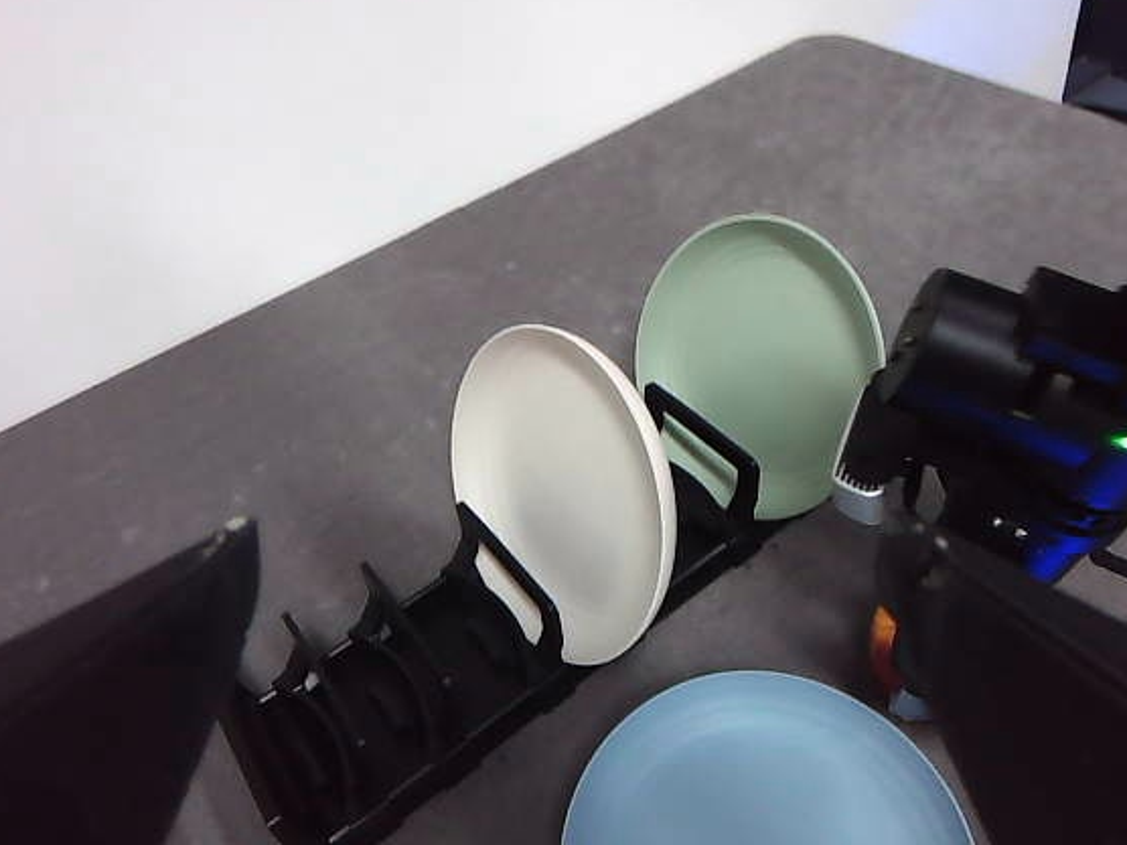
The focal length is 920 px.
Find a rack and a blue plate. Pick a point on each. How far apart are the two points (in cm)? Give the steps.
Rack: pixel (367, 724), depth: about 54.5 cm
Blue plate: pixel (736, 758), depth: about 50.6 cm
Gap in the image plane: about 21.1 cm
Depth gap = 54.5 - 50.6 = 3.9 cm
Distance = sqrt(gap in the image plane^2 + depth gap^2) = sqrt(21.1^2 + 3.9^2) = 21.5 cm
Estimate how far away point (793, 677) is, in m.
0.521
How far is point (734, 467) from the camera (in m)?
0.594
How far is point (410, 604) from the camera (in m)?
0.597
